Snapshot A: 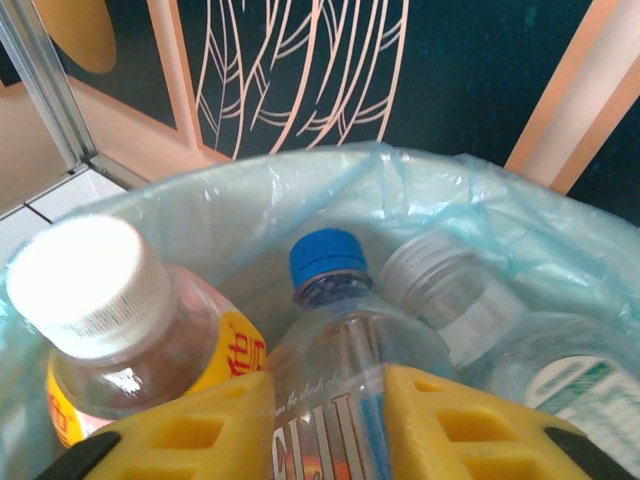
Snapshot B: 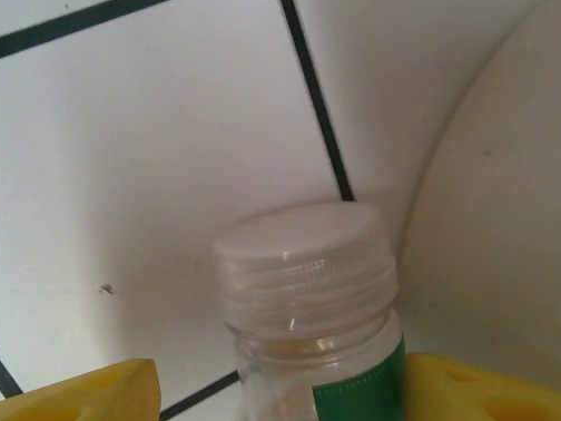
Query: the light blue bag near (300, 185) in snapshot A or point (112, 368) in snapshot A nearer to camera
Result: point (112, 368) in snapshot A
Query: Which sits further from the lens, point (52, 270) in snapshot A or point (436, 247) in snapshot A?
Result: point (436, 247) in snapshot A
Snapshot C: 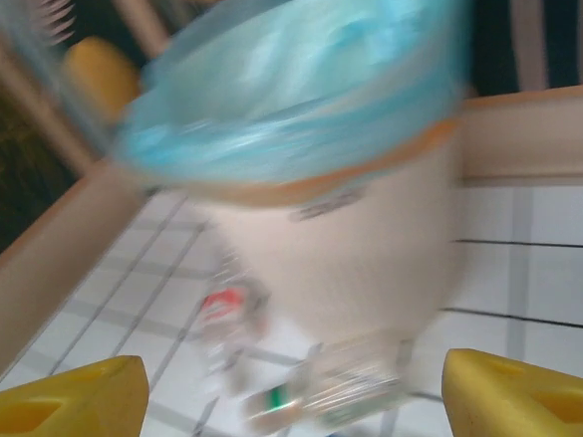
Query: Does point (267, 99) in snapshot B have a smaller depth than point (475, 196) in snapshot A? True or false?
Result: true
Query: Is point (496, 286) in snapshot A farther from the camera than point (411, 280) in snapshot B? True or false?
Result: true
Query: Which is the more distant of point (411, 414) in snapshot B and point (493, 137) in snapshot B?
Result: point (493, 137) in snapshot B
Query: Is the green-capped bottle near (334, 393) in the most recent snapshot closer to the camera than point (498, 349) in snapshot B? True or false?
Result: false
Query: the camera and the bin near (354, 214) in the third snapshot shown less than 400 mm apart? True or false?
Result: true
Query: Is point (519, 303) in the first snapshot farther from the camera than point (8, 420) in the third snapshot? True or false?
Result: true
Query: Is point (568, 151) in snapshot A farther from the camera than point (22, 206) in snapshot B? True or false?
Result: true
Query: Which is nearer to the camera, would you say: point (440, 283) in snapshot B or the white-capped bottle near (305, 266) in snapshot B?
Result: white-capped bottle near (305, 266) in snapshot B
